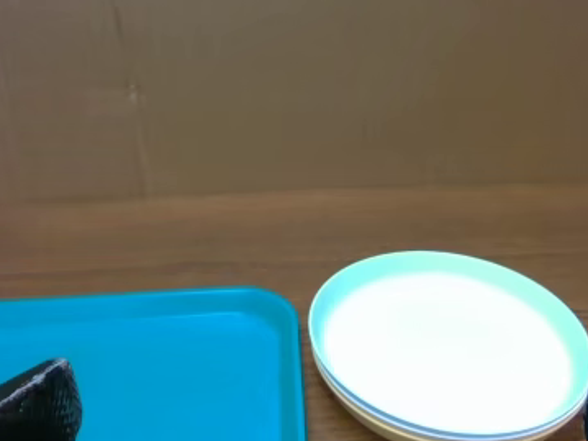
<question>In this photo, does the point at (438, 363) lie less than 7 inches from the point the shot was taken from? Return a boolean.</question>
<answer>false</answer>
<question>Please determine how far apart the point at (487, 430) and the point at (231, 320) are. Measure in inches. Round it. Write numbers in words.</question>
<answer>eight inches</answer>
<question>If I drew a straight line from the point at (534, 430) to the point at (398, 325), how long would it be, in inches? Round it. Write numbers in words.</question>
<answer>five inches</answer>
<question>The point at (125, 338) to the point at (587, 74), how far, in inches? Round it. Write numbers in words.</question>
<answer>twenty-one inches</answer>
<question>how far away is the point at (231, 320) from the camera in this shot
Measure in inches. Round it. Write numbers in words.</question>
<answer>sixteen inches</answer>
